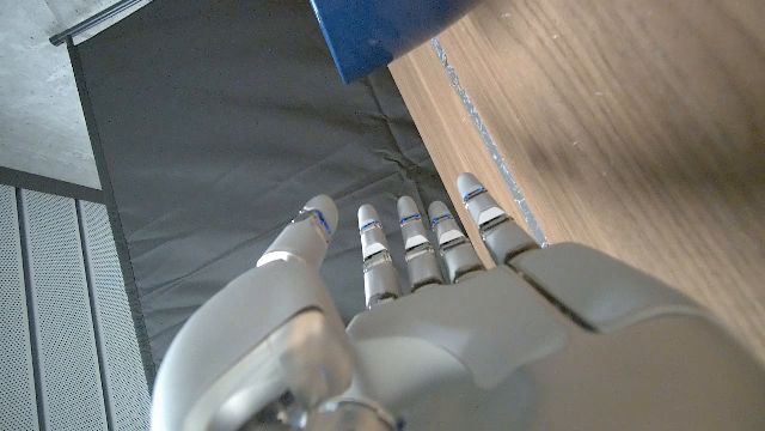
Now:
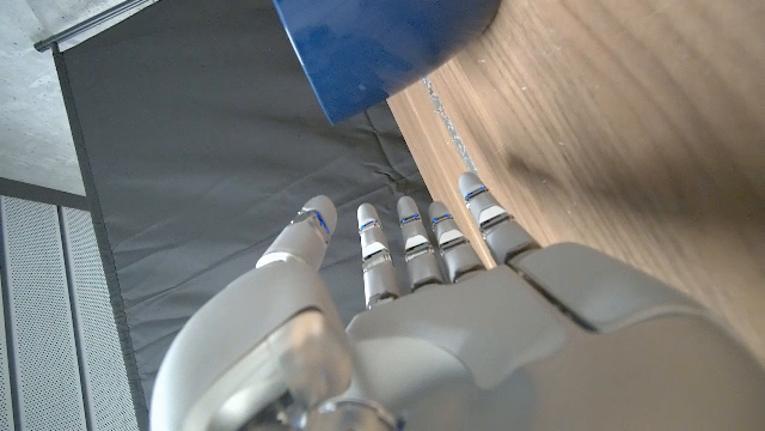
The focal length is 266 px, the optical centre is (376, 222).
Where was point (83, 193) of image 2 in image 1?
[99, 186]
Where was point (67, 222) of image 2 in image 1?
[84, 214]
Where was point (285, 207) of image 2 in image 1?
[293, 196]
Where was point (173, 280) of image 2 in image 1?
[185, 269]
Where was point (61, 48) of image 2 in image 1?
[75, 41]
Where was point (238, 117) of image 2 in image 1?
[247, 106]
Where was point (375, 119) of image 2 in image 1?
[385, 104]
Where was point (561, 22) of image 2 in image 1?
out of view
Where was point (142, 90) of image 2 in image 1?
[153, 81]
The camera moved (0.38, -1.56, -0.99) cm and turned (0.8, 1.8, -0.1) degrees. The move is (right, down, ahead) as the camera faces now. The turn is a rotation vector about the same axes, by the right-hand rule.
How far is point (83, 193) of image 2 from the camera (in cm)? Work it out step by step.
Same point in image 1: (99, 186)
Lens distortion: small
Corrected for the turn = (99, 186) rotated by (-0.8, -1.8, 0.1) degrees = (82, 188)
Disparity in y = 188 - 193 = -5 px, too small to triangulate
Depth ≈ 135.3 cm
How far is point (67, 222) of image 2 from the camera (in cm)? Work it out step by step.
Same point in image 1: (84, 214)
Lens distortion: small
Corrected for the turn = (84, 214) rotated by (-0.8, -1.8, 0.1) degrees = (65, 217)
Disparity in y = 217 - 222 = -5 px, too small to triangulate
Depth ≈ 125.4 cm
